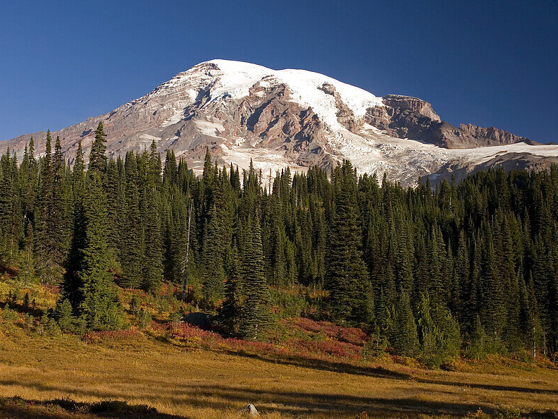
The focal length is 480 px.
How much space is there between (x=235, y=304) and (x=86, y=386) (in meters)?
30.4

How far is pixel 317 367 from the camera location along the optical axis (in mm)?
48859

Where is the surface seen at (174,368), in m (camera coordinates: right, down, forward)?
(-9.02, 13.67, 41.56)

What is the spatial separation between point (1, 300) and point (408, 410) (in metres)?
50.4

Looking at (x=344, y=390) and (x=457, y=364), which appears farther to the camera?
(x=457, y=364)

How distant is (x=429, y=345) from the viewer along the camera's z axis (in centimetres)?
6078

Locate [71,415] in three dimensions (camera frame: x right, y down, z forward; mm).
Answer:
(-9149, 9082, 21207)

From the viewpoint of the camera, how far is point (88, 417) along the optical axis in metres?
21.3

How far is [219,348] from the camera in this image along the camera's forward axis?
175 feet

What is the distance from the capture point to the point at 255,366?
152 ft

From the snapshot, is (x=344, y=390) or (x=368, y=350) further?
(x=368, y=350)

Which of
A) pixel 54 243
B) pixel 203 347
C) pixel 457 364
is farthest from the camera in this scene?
pixel 54 243

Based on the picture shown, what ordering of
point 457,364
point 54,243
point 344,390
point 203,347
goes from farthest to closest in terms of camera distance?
point 54,243
point 457,364
point 203,347
point 344,390

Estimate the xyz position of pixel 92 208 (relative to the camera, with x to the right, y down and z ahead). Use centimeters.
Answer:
(-2231, -11, 5703)

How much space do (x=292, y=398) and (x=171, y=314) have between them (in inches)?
1256

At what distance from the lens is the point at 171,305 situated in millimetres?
69653

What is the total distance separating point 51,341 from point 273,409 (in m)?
29.0

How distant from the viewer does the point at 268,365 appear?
47.4 m

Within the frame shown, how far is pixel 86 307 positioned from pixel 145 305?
15465 mm

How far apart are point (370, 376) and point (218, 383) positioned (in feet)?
57.9

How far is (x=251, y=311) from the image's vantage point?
58.5 m

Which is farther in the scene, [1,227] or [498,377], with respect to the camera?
[1,227]

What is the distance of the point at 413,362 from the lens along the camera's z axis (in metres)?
59.3
